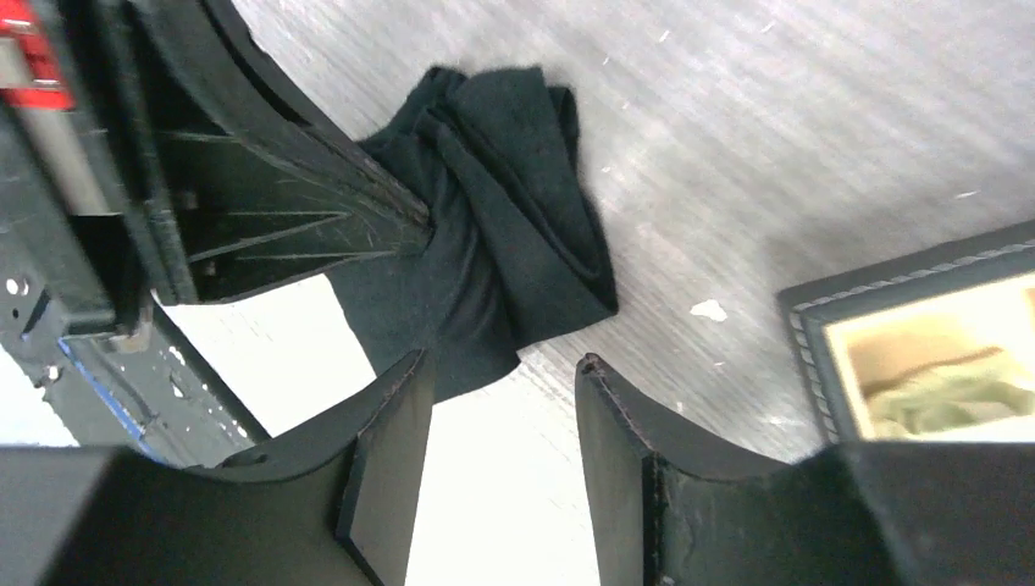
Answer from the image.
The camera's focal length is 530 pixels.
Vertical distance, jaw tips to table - 6 cm
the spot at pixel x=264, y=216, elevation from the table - 8 cm
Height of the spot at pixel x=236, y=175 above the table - 9 cm
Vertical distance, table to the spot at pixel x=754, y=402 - 0 cm
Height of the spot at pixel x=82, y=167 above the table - 13 cm
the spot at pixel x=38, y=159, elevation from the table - 14 cm
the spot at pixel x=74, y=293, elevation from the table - 12 cm
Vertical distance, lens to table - 20 cm
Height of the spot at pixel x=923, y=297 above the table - 5 cm
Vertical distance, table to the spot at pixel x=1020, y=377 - 2 cm
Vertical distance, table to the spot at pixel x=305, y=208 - 7 cm
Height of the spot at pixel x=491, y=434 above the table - 0 cm
